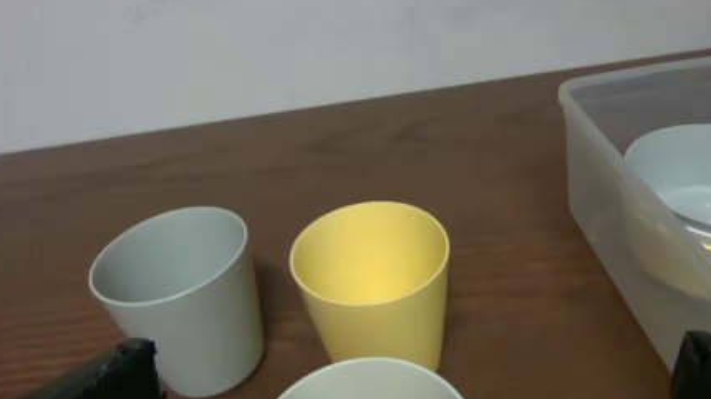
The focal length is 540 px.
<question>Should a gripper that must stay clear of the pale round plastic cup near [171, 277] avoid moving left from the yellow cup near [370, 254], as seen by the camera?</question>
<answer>yes</answer>
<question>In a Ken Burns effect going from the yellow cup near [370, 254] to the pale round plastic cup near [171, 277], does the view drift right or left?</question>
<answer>left</answer>
